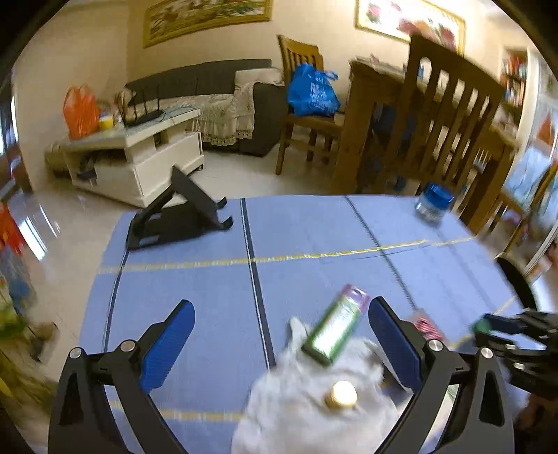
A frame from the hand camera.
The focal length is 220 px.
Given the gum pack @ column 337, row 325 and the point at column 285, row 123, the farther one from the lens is the point at column 285, row 123.
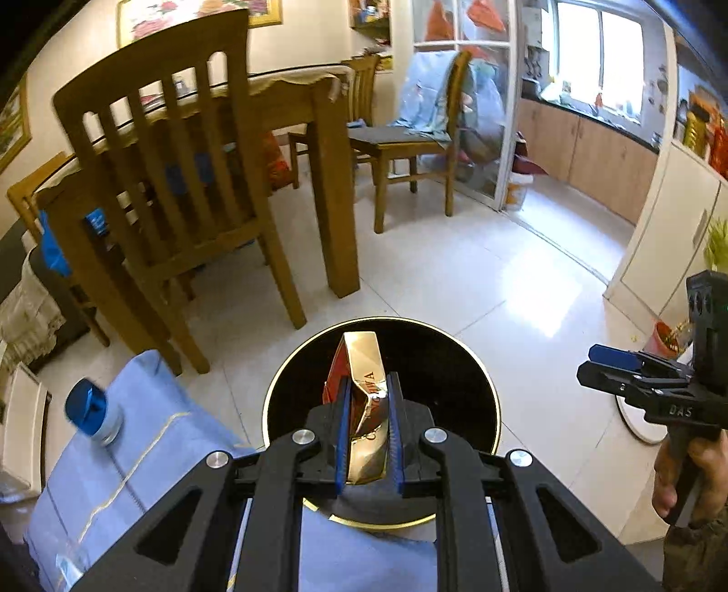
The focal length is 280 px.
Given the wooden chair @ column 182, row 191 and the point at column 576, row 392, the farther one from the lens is the point at column 576, row 392.
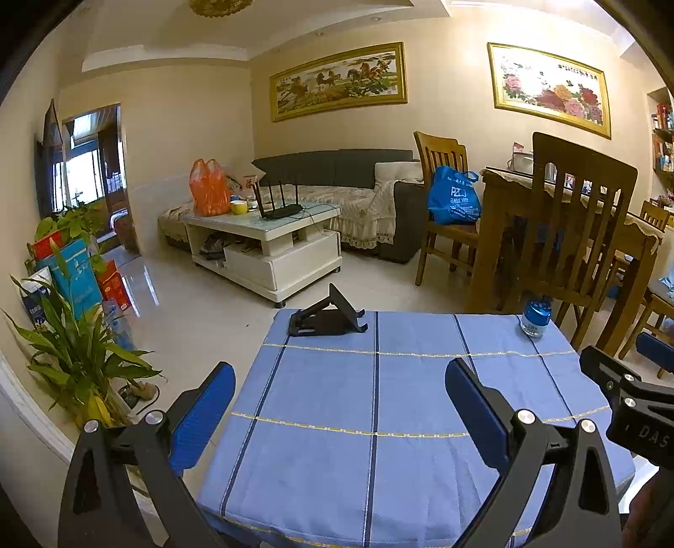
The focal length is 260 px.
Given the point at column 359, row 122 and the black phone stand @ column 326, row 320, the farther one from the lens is the point at column 359, row 122.
